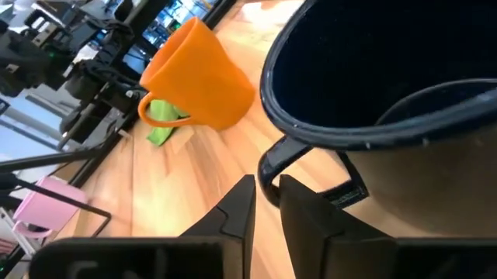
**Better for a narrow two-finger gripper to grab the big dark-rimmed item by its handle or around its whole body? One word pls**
Handle

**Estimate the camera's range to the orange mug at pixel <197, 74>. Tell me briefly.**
It's about 23.5 cm away.

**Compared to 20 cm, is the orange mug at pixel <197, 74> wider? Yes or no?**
No

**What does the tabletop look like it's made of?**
It looks like light-coloured wood.

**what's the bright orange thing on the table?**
a mug

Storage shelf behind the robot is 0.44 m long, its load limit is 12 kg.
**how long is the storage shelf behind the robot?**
0.44 m

